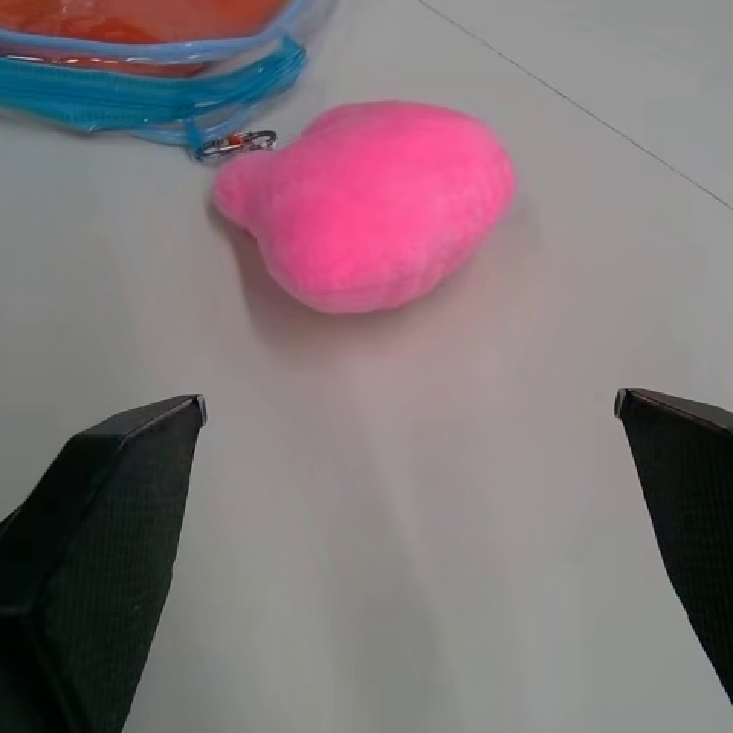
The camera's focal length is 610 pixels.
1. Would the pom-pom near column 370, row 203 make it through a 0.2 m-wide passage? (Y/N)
Y
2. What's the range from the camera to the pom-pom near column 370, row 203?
7.3 in
